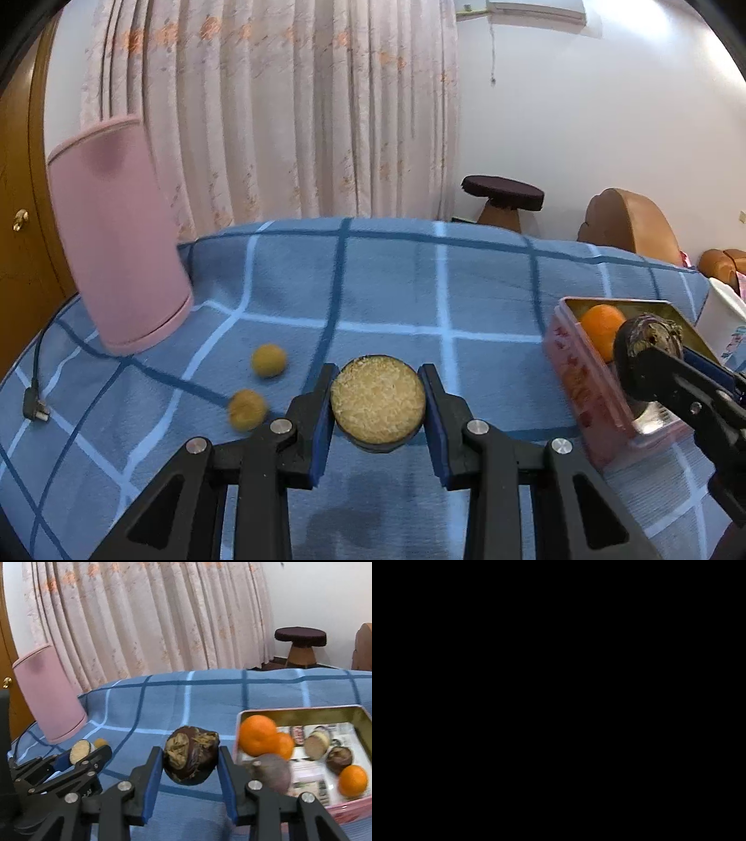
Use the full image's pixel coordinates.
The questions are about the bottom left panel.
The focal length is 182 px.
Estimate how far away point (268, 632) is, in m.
2.09
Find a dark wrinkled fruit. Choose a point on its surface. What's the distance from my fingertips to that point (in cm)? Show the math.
Where the fingertips would meet: at (189, 756), depth ~ 12.9 cm
Dark wrinkled fruit: at (191, 758), depth ~ 10.5 cm
Forward = object depth - fingertip depth = 10.5 - 12.9 = -2.4 cm
Right of the fingertips ~ 0.0 cm
Down from the fingertips ~ -0.6 cm
Straight-line distance = sqrt(forward**2 + right**2 + down**2) = sqrt((-2.4)**2 + 0.0**2 + (-0.6)**2) = 2.5 cm
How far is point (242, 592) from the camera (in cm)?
163.6
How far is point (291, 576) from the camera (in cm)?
155.6
